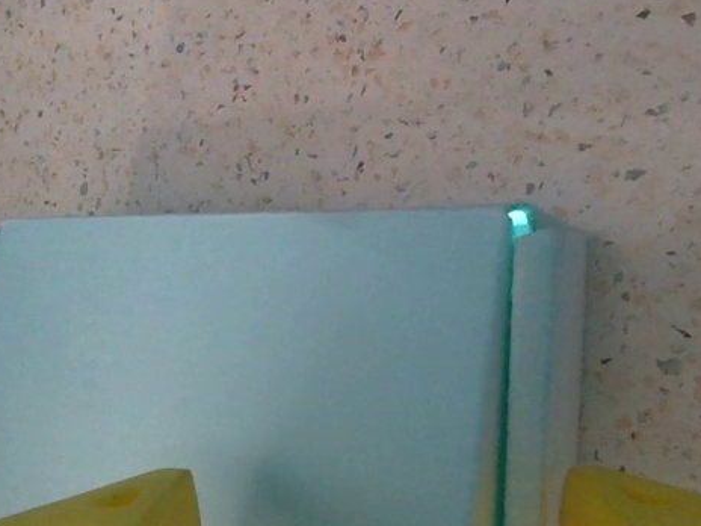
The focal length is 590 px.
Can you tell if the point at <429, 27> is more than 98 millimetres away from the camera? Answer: yes
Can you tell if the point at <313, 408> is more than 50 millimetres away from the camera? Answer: yes
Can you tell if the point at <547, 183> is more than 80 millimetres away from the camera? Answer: yes
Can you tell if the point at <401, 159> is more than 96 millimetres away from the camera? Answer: yes
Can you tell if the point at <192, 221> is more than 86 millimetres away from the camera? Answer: yes
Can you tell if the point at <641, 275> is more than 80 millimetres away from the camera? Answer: yes
